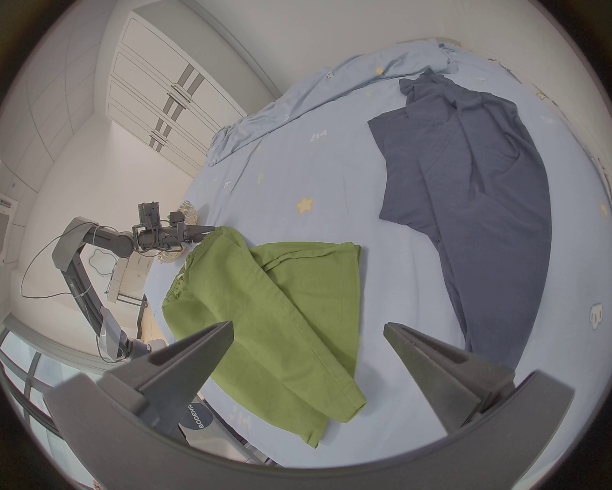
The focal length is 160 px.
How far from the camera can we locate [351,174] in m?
0.27

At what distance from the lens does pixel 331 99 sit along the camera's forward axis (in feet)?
1.53

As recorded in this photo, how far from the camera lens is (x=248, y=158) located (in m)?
0.58

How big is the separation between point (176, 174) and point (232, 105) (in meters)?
1.67

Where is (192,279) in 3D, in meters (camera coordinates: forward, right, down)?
(0.322, -0.253, 0.077)

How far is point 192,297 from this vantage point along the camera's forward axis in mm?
352

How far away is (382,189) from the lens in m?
0.23

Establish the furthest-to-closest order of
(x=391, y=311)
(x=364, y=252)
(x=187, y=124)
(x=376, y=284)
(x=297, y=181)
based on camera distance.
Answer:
(x=187, y=124) → (x=297, y=181) → (x=364, y=252) → (x=376, y=284) → (x=391, y=311)

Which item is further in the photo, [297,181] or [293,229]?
[297,181]

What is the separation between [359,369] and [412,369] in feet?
0.39

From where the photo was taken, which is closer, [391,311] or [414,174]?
[391,311]

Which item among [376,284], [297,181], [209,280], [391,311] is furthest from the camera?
[297,181]

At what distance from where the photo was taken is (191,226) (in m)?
0.39

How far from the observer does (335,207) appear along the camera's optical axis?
10.27 inches

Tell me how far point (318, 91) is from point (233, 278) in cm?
68.1

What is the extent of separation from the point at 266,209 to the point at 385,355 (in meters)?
0.34

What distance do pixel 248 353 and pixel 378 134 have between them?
0.46m

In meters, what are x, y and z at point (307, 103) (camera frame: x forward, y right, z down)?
(0.505, 0.006, -0.529)

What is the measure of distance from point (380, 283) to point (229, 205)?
1.545 ft

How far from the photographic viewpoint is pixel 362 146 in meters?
0.29

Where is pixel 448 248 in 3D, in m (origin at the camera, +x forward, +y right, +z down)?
(0.140, 0.148, 0.003)

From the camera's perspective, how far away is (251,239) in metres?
0.34
